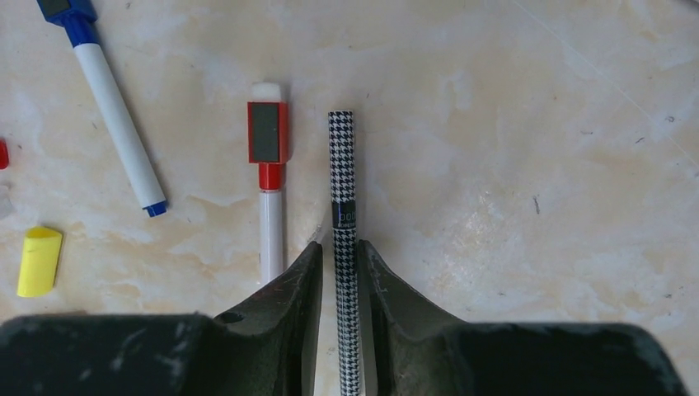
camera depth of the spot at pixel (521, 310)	15.1 centimeters
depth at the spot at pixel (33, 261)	15.5 centimeters
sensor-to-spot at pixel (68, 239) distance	16.3 centimeters
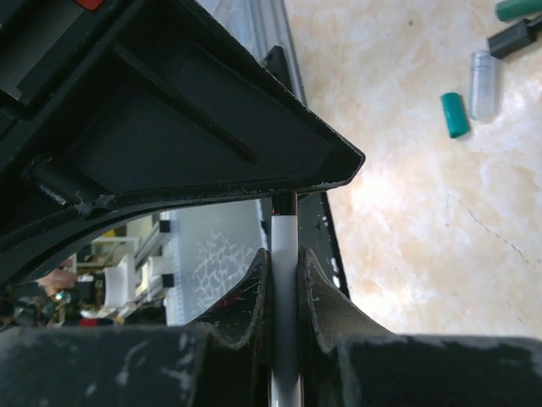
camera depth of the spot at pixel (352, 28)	34.7 centimeters
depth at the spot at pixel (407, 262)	28.1 centimeters
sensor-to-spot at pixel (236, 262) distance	53.2 centimeters
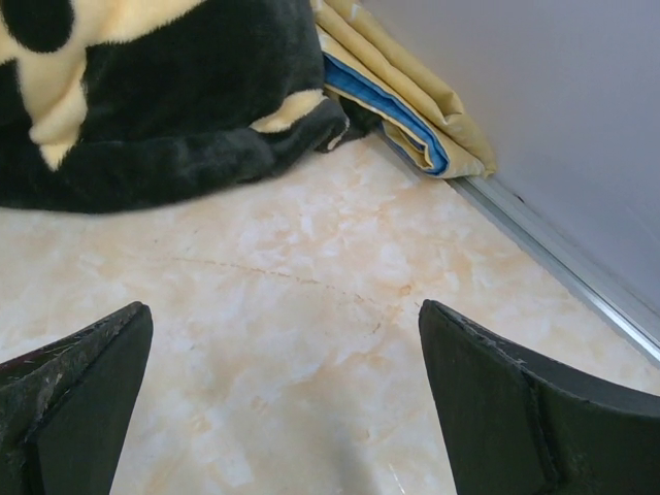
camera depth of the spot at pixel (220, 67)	25.0 centimeters
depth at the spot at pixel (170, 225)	26.6 centimeters
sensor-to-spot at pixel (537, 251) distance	29.7 centimeters
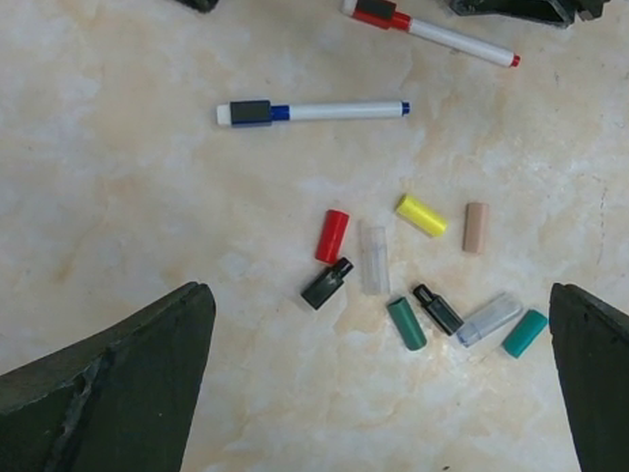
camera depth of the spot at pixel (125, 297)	34.1 centimeters
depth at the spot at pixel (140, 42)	34.5 centimeters
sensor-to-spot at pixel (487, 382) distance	35.1 centimeters
